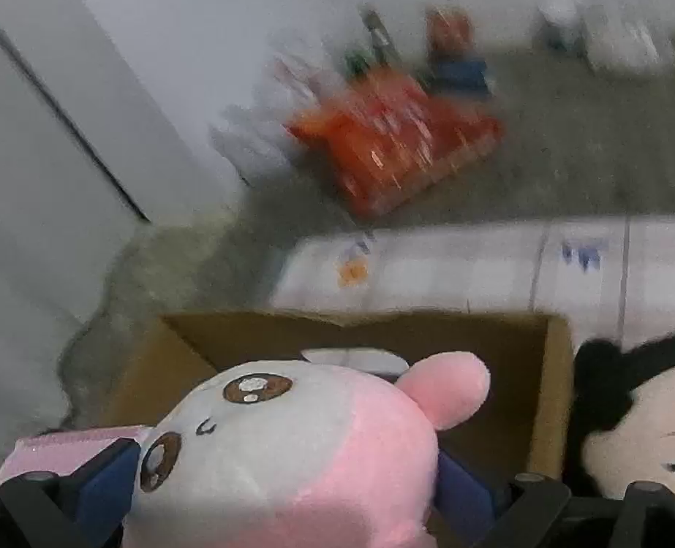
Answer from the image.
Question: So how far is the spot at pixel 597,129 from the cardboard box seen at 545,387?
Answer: 1.11 m

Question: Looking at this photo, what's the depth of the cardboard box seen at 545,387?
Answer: 0.28 m

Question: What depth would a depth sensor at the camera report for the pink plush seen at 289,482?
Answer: 0.10 m

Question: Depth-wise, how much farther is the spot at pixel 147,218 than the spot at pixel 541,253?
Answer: 1.06 m

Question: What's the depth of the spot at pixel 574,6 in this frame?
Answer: 1.26 m

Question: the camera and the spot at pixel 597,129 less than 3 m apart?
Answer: yes

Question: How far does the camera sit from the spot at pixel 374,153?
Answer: 1.21 m

